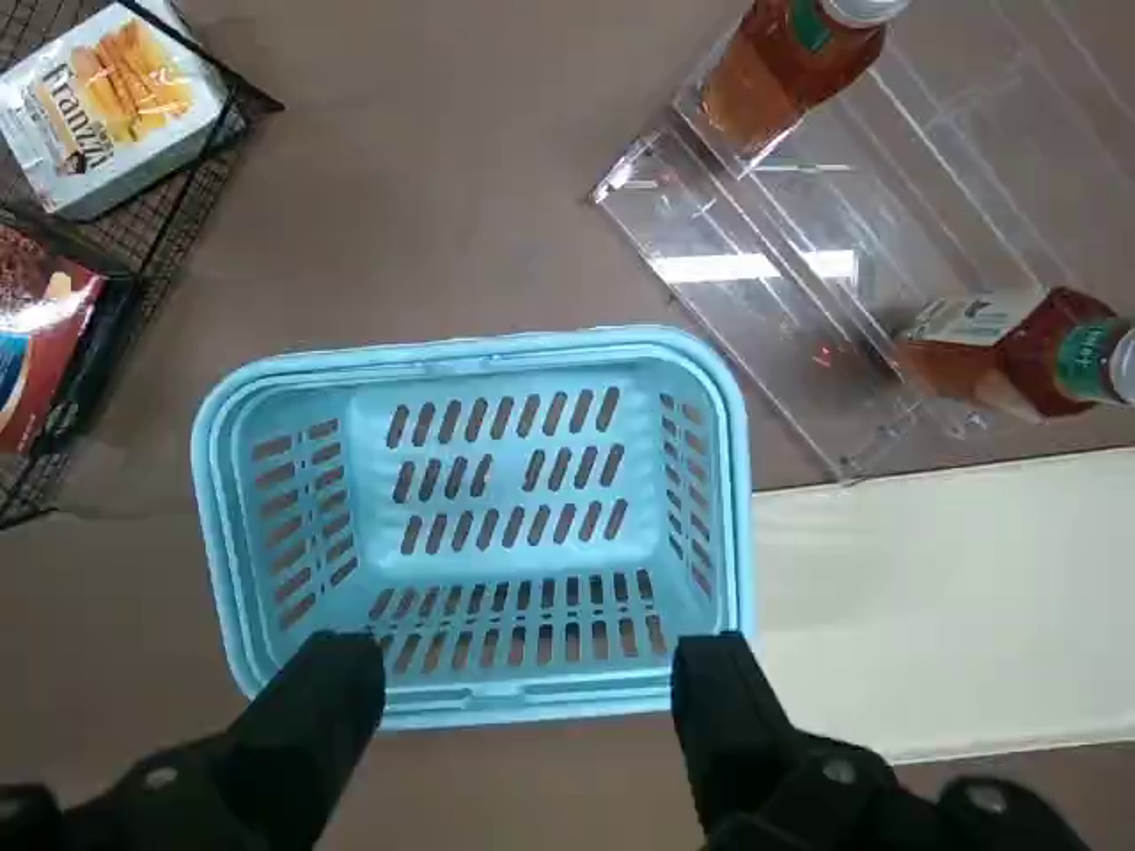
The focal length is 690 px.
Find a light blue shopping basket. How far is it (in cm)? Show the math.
Position in the image: (470, 366)
Opposite edges: (206, 551), (752, 510)
Size in the image = sqrt((752 - 206)**2 + (551 - 510)**2) = 548 px
Actual size ~ 32.3 cm
Depth = focal length * actual size / size in the image = 690 * 32.3 / 548 = 40.7 cm
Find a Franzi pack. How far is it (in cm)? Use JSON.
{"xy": [117, 80], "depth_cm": 48.3}
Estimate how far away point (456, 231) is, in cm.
54.8
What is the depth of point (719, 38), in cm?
52.1
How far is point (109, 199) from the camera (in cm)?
52.0
